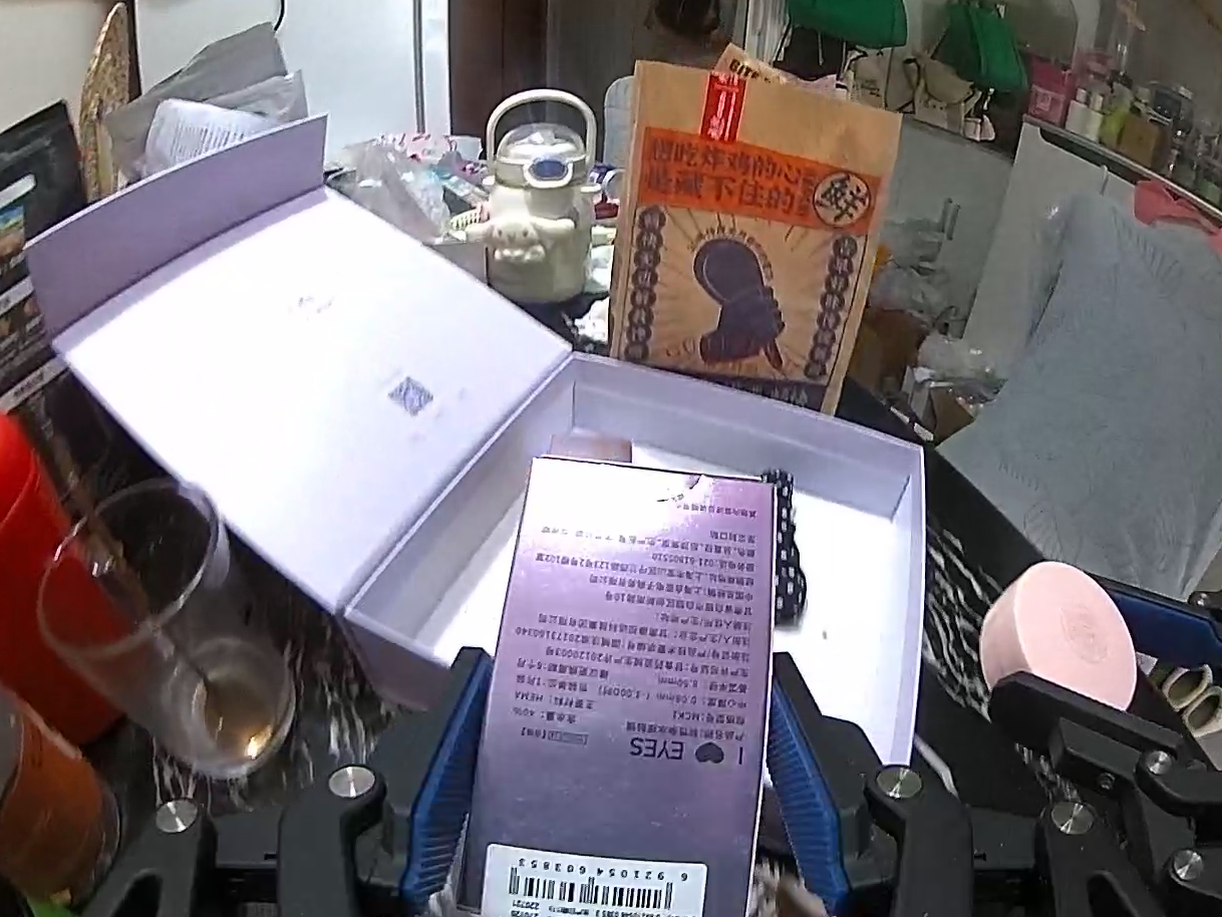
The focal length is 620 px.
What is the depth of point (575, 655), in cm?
10.6
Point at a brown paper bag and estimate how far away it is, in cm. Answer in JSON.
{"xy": [757, 189], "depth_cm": 30.2}
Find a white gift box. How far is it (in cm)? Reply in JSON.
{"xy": [356, 401], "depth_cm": 27.7}
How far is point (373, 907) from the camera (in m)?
0.063
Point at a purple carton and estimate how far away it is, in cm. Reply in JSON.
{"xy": [623, 736], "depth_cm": 10.0}
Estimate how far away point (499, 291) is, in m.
0.541
